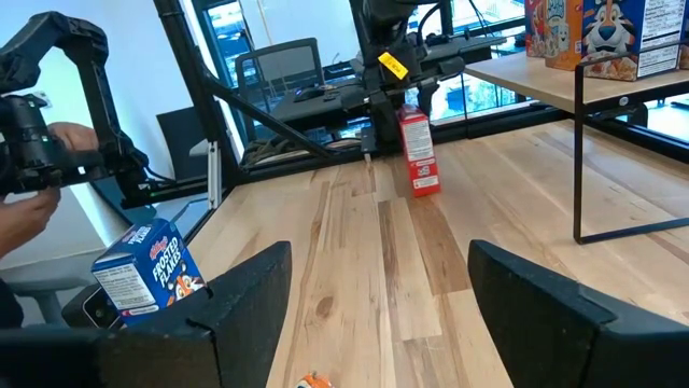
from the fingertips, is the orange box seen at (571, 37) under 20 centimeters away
nope
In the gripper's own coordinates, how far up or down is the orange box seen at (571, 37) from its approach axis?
8.5 centimeters up
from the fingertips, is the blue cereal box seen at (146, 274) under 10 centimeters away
nope
